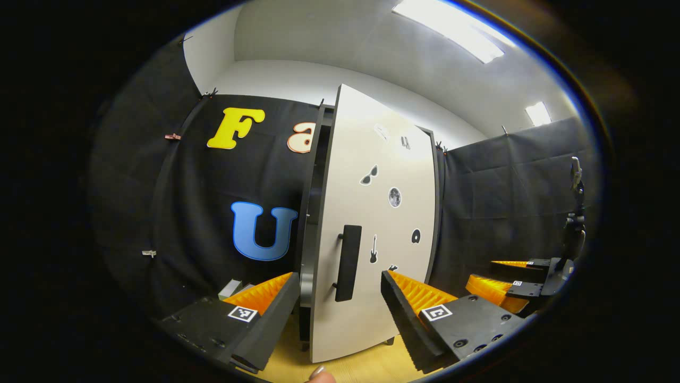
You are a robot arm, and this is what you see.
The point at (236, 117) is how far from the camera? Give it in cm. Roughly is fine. about 70 cm
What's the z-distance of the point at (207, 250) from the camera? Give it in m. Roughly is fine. about 0.58 m
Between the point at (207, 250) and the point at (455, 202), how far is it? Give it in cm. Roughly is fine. about 160 cm
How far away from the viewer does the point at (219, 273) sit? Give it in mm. about 586 mm
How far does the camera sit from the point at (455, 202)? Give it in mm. about 1075 mm
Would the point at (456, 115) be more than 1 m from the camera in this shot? yes
